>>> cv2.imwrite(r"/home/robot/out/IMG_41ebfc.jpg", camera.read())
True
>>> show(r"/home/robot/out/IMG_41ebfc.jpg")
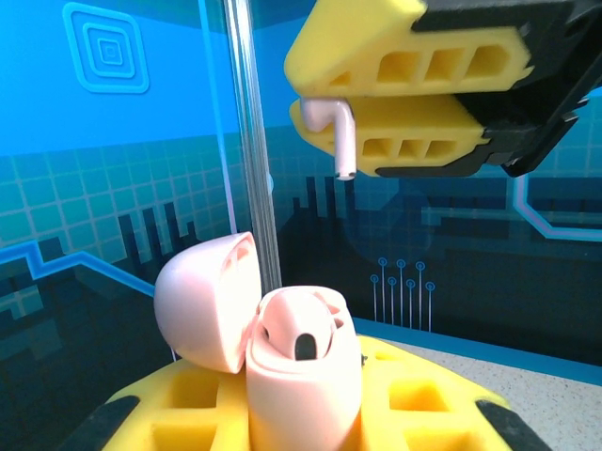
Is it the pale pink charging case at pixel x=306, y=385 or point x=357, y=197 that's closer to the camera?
The pale pink charging case at pixel x=306, y=385
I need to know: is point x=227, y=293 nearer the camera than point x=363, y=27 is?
Yes
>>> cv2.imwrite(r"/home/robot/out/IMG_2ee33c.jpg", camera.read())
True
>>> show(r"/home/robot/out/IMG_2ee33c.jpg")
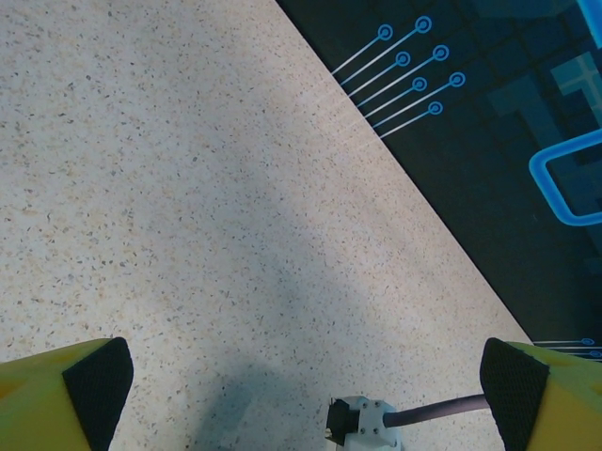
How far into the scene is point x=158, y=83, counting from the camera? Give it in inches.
12.4 inches
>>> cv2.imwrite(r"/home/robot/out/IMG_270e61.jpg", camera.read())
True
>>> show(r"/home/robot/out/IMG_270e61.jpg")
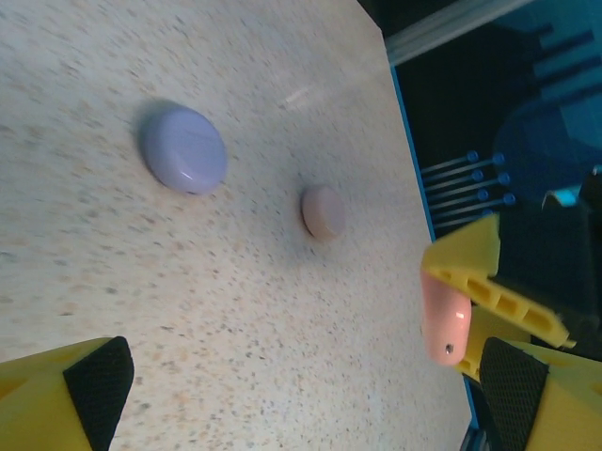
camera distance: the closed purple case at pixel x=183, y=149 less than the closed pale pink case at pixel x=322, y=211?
Yes
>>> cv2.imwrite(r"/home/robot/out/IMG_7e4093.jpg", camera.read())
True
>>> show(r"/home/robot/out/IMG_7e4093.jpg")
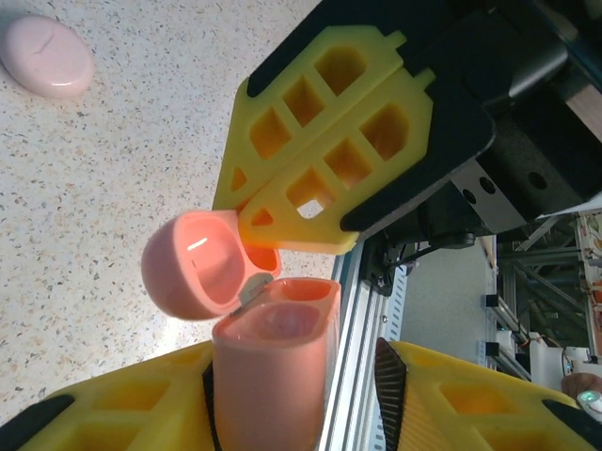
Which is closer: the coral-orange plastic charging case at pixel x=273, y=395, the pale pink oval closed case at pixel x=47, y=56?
The coral-orange plastic charging case
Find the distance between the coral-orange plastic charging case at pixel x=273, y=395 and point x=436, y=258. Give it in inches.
25.5 inches
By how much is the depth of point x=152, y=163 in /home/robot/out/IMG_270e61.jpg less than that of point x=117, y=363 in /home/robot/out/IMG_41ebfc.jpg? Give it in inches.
15.0 inches
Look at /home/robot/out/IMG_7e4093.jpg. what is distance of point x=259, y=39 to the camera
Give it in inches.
15.5 inches
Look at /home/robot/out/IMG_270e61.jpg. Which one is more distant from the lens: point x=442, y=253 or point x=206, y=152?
Point x=206, y=152
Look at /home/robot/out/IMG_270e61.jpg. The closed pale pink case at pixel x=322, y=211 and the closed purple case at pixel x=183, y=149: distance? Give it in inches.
5.4 inches
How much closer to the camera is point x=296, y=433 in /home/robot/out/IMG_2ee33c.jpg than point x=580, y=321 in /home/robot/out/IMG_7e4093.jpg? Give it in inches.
106.8 inches
